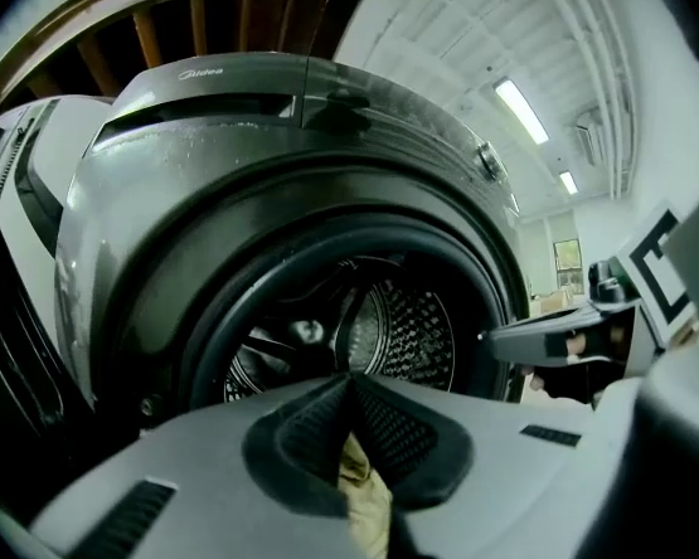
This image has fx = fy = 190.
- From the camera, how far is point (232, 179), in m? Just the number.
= 0.101
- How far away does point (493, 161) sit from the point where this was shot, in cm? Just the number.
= 21.9
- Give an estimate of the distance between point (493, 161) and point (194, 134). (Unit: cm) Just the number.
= 35.4
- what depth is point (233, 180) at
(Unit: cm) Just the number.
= 10.2
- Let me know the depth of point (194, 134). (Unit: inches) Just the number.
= 3.2
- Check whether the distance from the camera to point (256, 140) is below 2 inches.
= No.
